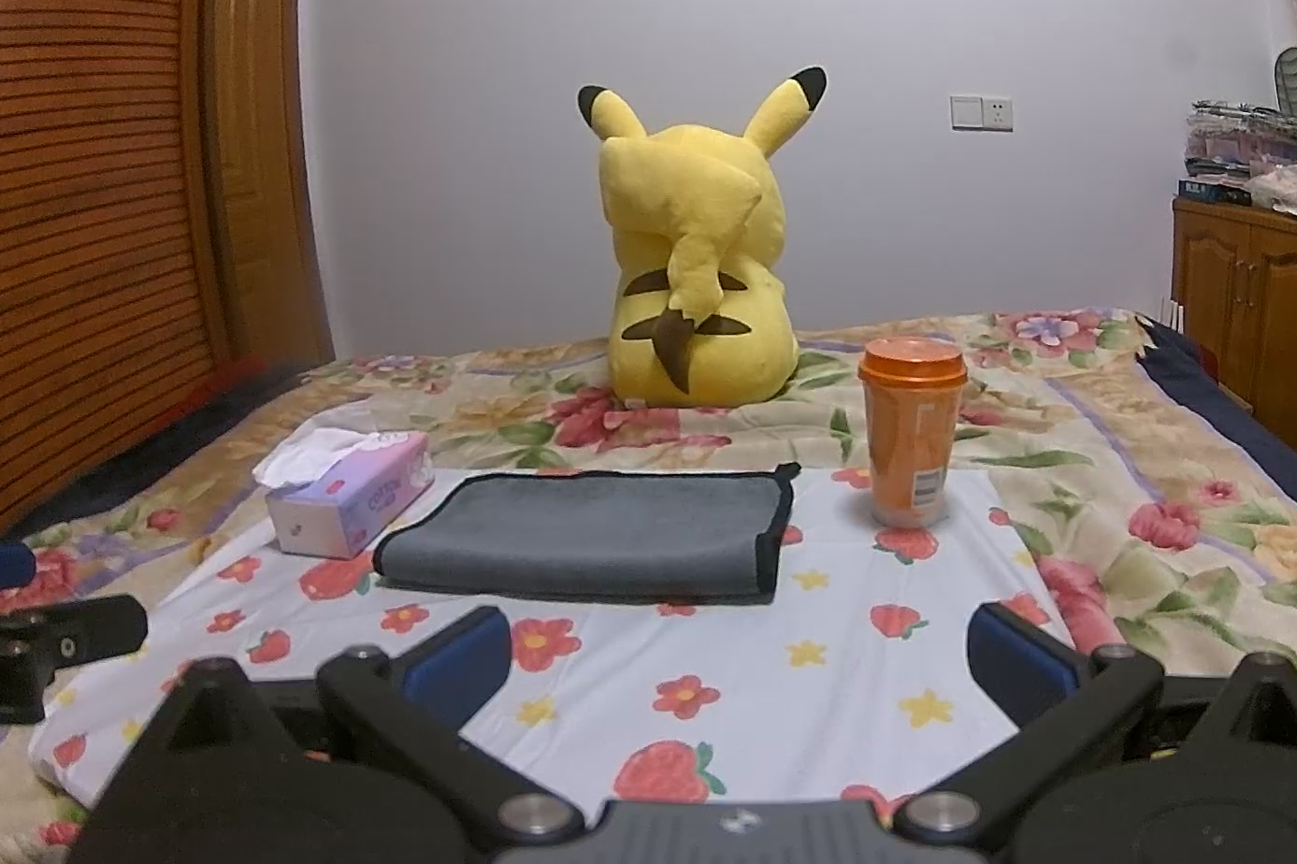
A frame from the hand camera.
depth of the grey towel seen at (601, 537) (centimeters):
51.0
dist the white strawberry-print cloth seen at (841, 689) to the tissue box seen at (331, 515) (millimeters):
420
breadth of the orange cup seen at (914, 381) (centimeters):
6.6
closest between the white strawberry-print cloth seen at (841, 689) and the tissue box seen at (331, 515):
white strawberry-print cloth
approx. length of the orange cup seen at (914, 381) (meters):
0.145
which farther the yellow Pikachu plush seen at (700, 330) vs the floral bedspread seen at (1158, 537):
yellow Pikachu plush
